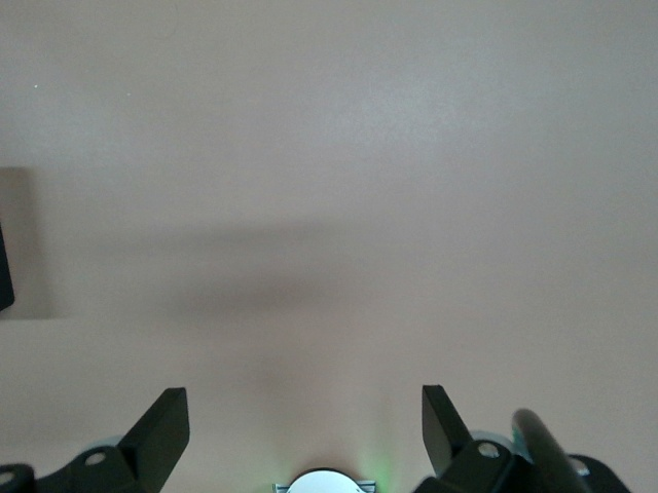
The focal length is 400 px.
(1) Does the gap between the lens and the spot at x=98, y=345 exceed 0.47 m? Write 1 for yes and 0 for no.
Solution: 1
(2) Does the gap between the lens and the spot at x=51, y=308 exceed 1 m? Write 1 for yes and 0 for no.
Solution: 0
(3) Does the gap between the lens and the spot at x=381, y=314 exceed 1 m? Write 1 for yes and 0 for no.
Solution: 0
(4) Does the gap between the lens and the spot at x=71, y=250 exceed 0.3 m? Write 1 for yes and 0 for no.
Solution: 1
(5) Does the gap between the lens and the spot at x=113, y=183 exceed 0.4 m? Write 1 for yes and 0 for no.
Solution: 1
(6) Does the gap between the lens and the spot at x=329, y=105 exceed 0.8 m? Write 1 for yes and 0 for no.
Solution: 0
